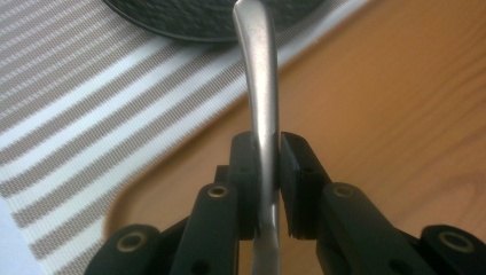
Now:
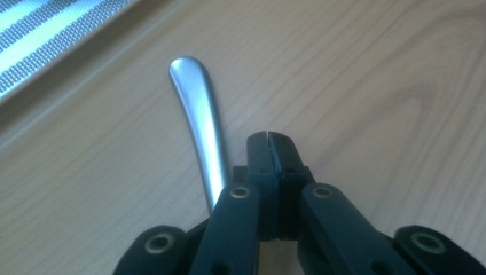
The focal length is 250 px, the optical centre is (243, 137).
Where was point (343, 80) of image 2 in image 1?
[416, 160]
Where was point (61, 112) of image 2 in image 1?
[209, 155]
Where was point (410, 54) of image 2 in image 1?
[473, 145]
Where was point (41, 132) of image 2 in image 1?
[195, 168]
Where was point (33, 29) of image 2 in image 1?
[184, 81]
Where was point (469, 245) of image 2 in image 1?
out of view
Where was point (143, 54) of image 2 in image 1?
hidden
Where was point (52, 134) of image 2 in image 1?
[202, 171]
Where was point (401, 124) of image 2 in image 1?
[457, 203]
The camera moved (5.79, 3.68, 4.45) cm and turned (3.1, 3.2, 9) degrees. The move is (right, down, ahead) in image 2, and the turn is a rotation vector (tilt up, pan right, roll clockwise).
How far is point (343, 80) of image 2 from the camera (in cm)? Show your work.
Same point in image 1: (416, 160)
Lens distortion: small
Corrected for the turn = (416, 160) rotated by (-3.1, -3.2, -9) degrees = (399, 147)
Disparity in y = 147 - 80 = 67 px
Pixels from centre = 147 - 137 = 10 px
Depth = (focal length · move down - pixels from centre · move ahead) / disparity = (250 · 3.68 - 10 · 4.45) / 67 = (920 - 44.5) / 67 = 875.5 / 67 = 13.1 cm
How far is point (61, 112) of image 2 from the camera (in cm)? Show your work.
Same point in image 1: (209, 155)
Lens distortion: small
Corrected for the turn = (209, 155) rotated by (-3.1, -3.2, -9) degrees = (199, 175)
Disparity in x = 199 - 61 = 138 px
Pixels from centre = 199 - 243 = -44 px
Depth = (focal length · move right - pixels from centre · move ahead) / disparity = (250 · 5.79 - (-44) · 4.45) / 138 = (1447.5 - (-195.8)) / 138 = 1643.3 / 138 = 11.9 cm
